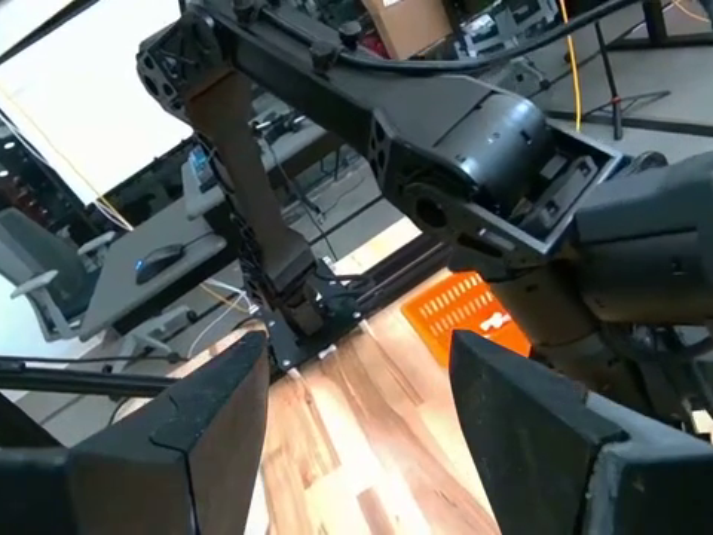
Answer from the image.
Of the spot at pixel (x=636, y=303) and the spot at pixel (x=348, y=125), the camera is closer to the spot at pixel (x=636, y=303).
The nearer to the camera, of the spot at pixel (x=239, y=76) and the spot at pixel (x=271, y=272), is the spot at pixel (x=239, y=76).
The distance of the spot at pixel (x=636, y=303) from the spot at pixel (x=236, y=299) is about 277.3 centimeters.
